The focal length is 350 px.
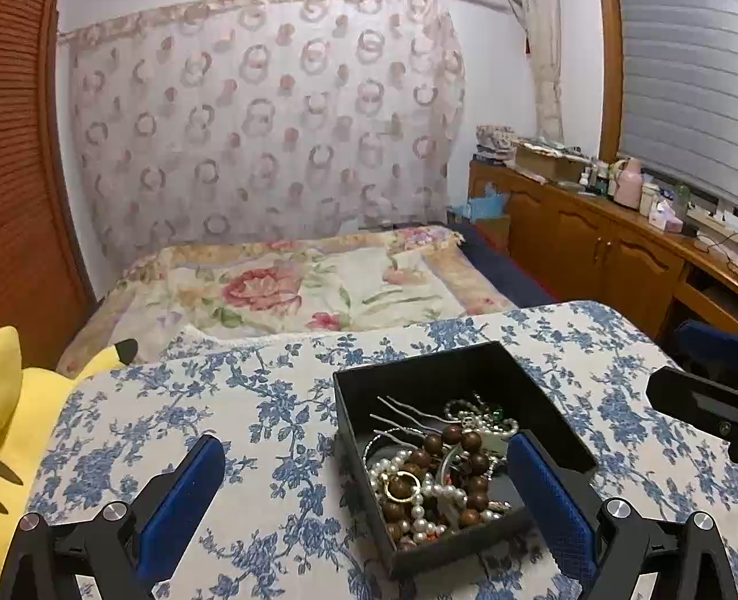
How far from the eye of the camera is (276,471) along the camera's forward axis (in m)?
0.218

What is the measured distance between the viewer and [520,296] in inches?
39.94

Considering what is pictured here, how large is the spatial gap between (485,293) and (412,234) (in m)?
0.517

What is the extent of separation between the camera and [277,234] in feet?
6.707

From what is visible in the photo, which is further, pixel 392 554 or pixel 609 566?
pixel 392 554

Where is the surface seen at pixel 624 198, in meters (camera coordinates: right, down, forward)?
(1.199, -0.515, 1.296)

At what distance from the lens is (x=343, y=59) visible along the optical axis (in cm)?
165.3

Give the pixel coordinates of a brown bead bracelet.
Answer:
(468,463)

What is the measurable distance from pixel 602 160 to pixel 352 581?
2.145 metres

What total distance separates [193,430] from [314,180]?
1.904m

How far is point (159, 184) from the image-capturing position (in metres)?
1.670

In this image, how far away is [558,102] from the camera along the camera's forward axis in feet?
5.522

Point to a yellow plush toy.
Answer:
[1,423]

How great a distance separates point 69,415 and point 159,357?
45.6cm

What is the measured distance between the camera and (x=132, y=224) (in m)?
1.711

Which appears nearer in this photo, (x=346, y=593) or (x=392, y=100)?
(x=346, y=593)

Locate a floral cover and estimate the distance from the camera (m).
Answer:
(299, 291), 1.045 m

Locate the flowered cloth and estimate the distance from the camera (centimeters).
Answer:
(253,520), 18.3 centimeters

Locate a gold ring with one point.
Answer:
(402, 486)

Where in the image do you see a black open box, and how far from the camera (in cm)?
(413, 377), 24.4 cm

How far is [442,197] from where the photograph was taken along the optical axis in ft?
7.125

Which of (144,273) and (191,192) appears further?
(191,192)

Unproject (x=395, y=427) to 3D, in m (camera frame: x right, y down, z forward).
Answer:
(0.020, 0.092, 0.244)
